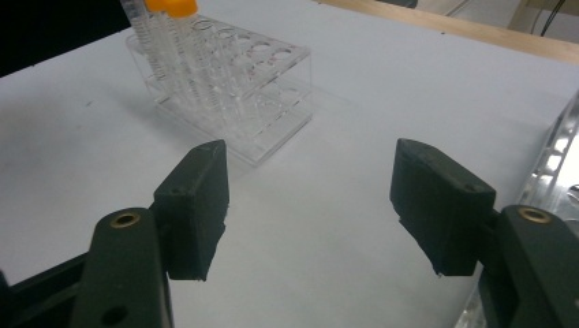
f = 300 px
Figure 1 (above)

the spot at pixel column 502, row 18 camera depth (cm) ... 188.2
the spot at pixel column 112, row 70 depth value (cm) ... 38.1
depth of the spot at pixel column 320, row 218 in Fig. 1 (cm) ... 21.6
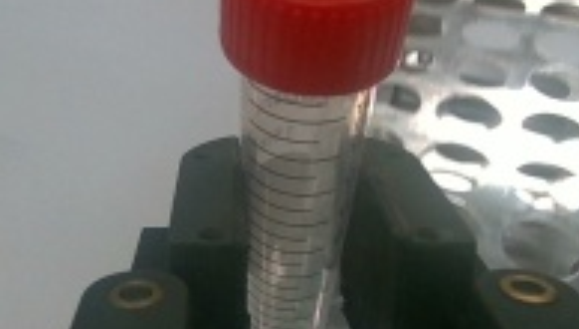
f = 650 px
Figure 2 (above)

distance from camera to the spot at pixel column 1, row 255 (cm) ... 24.4
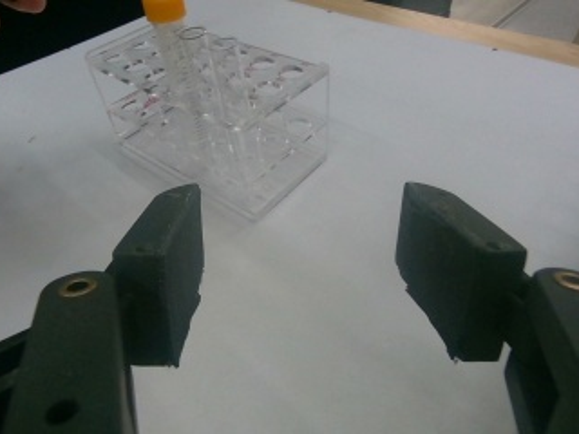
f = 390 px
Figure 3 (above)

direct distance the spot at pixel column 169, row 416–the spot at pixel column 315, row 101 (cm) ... 26.9
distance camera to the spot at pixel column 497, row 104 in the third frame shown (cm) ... 33.0
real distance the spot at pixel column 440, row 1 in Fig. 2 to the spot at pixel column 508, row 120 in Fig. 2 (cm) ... 7.3
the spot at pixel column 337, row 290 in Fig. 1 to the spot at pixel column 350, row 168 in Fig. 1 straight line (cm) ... 9.9
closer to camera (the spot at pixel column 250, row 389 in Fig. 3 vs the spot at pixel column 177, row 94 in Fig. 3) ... spot at pixel column 250, row 389 in Fig. 3
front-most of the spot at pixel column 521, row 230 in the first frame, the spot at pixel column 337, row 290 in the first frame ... spot at pixel column 521, row 230 in the first frame
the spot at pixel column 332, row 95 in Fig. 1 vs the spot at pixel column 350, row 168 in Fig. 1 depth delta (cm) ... 6.8
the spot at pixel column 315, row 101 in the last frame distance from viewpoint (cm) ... 34.8
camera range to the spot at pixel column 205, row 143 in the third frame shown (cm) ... 24.8
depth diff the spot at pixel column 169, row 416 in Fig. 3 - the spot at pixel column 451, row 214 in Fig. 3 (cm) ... 8.8
